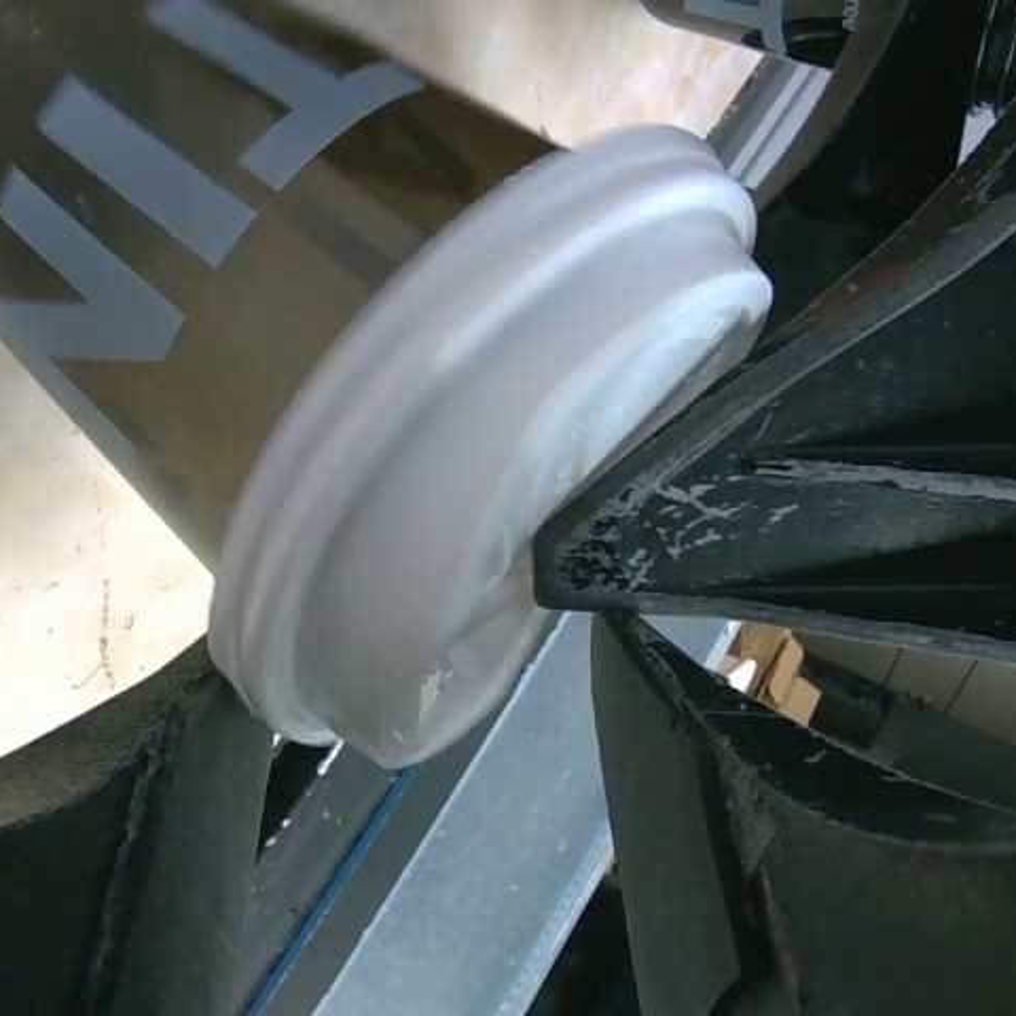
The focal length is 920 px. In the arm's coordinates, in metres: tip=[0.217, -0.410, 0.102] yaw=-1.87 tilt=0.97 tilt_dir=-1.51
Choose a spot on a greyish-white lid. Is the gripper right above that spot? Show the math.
Greyish-white lid: at (485, 445)
Going straight down, the gripper lands at: (101, 464)
Offset right in the picture ≈ -0.021 m (measured parallel to the ground, though from here the point appears right of the landing spot)
Offset up in the picture ≈ 0.050 m
Picture right, in the arm's axes = (cos(yaw), sin(yaw)) = (cos(-1.87), sin(-1.87)) = (-0.295, -0.956)
Picture up, in the arm's axes = (-sin(yaw), cos(yaw)) = (0.956, -0.295)
Move = offset right × picture right + offset up × picture up = -0.021 × (-0.295, -0.956) + 0.050 × (0.956, -0.295) = (0.054, 0.005) m
Goal = tip + move = (0.217, -0.410) + (0.054, 0.005) = (0.271, -0.405) m
Length of the move = √(0.054² + 0.005²) = 0.054 m
Lined up (within 0.02 m)? 0.054 ≥ 0.02, so no
